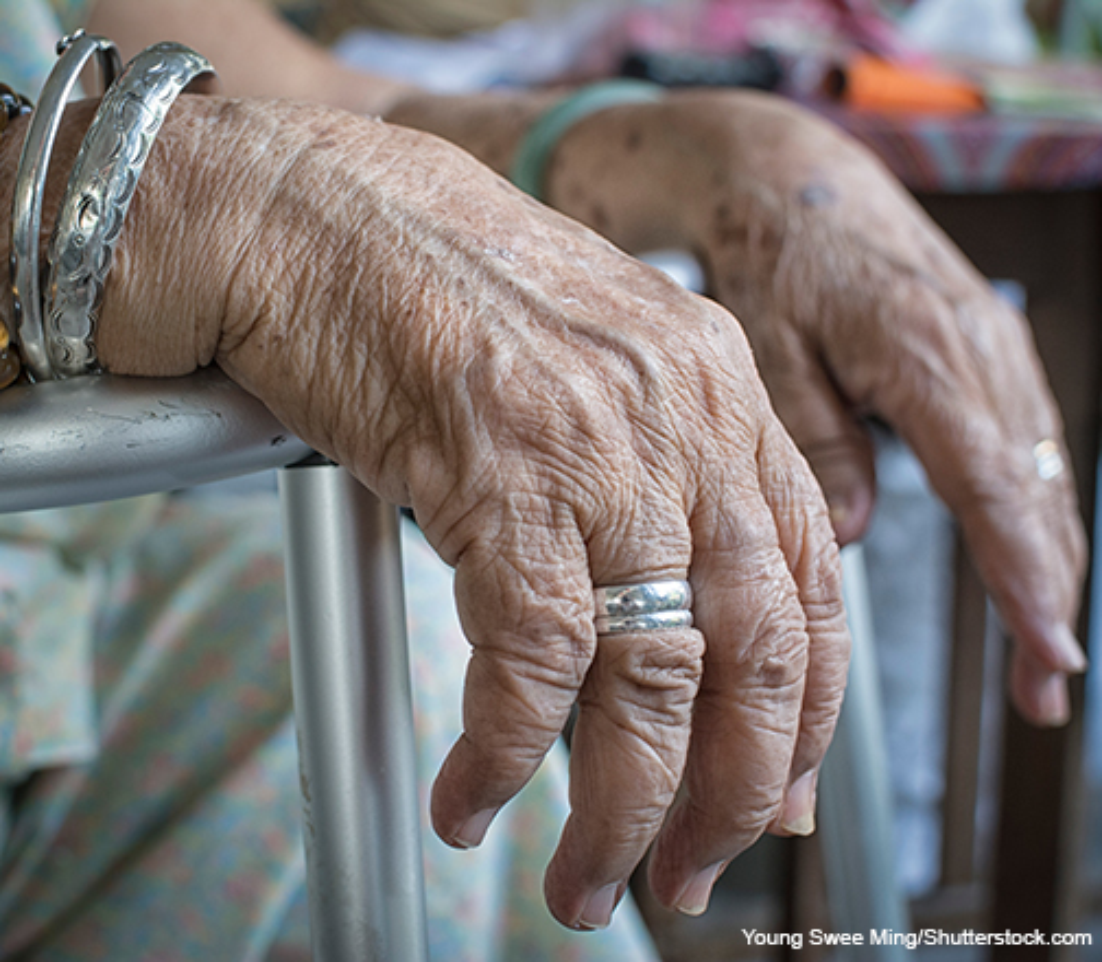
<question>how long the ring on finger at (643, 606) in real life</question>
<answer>around 1.9 centimetres</answer>
